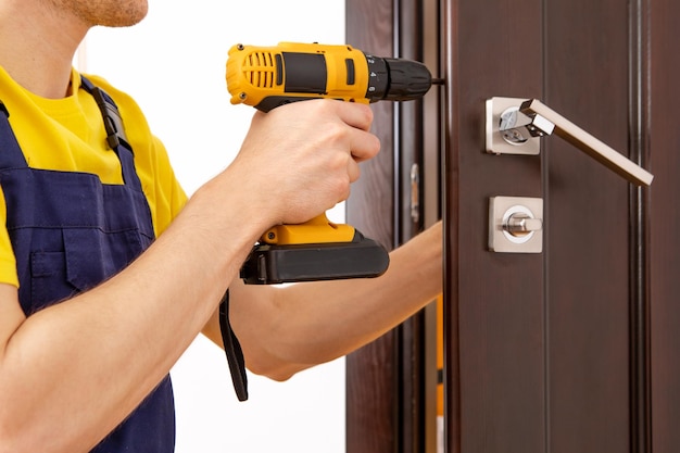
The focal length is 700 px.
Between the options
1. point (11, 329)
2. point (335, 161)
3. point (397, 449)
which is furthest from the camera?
point (397, 449)

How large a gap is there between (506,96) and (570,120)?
105mm

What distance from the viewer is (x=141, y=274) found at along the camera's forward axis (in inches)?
25.7

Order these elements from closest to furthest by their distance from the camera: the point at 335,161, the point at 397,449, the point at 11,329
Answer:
the point at 11,329
the point at 335,161
the point at 397,449

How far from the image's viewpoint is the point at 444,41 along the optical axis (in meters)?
0.79

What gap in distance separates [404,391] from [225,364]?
0.38m

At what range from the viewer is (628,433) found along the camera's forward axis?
84 centimetres

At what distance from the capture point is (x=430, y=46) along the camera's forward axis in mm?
1260

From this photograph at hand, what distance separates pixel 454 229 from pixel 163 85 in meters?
0.89

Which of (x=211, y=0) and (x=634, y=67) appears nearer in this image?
(x=634, y=67)

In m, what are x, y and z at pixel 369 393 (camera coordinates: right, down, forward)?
(0.06, 0.32, 1.33)

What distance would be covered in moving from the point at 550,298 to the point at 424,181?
51cm

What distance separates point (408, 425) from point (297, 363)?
0.36 metres

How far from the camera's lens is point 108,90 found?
3.45ft

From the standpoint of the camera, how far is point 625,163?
77 centimetres

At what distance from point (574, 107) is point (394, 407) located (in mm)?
699

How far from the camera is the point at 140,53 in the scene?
1459 millimetres

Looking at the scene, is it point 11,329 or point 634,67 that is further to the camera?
point 634,67

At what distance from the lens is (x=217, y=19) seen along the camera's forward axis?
144 cm

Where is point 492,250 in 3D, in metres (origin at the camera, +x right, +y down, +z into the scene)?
(0.17, 0.03, 0.78)

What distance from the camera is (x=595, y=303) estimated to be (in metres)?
0.84

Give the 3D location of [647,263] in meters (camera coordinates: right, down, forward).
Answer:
(0.37, 0.04, 0.84)

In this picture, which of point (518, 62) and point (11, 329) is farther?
point (518, 62)
